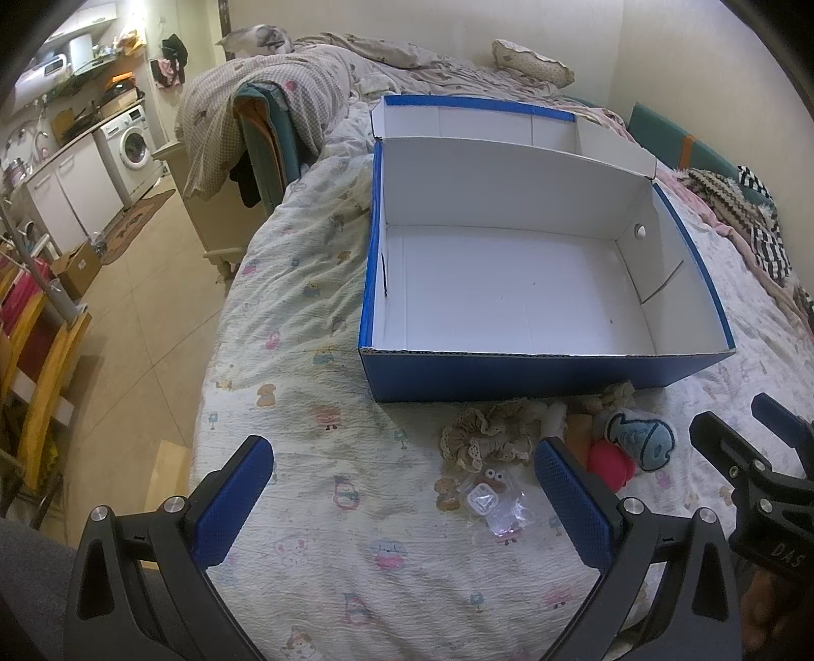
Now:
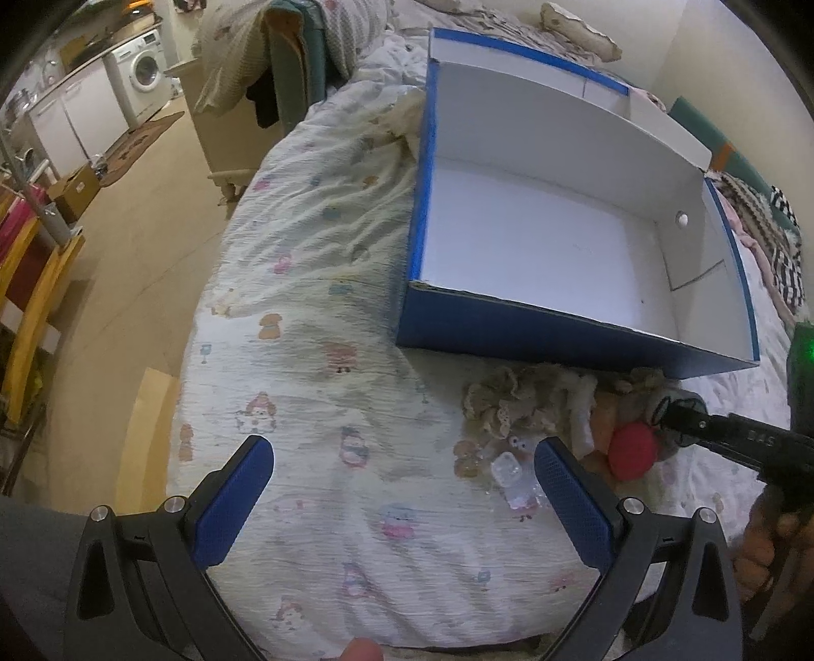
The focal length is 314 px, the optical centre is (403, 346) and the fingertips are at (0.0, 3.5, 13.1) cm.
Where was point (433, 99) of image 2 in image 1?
[377, 182]
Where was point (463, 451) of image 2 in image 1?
[444, 488]
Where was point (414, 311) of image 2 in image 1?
[377, 373]
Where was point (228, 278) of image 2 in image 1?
[228, 356]
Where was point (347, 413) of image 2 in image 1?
[337, 464]
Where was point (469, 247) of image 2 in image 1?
[433, 306]
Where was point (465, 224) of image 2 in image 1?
[428, 285]
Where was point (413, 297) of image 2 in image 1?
[365, 361]
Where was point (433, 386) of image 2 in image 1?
[410, 434]
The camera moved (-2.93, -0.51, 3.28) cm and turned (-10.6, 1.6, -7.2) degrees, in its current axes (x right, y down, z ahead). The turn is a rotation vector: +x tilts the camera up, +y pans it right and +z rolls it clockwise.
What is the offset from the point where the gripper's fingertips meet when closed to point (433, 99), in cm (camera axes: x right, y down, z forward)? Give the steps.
In image 1: (377, 182)
Lens distortion: too large to triangulate
Depth ≈ 16.7 cm
Right of the camera ≈ 2.0 cm
Down from the camera ≈ -17.0 cm
Offset = (right, down, depth) - fingertips = (2.0, -17.0, 16.7) - (0.0, 3.5, 13.1) = (2.0, -20.5, 3.6) cm
Between the fingers? no
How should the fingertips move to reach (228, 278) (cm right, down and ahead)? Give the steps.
In image 1: (228, 356)
Lens distortion: too large to triangulate
Depth ≈ 25.4 cm
Right of the camera ≈ -16.2 cm
Down from the camera ≈ -6.3 cm
Offset = (right, down, depth) - fingertips = (-16.2, -6.3, 25.4) - (0.0, 3.5, 13.1) = (-16.2, -9.8, 12.3) cm
Between the fingers? no
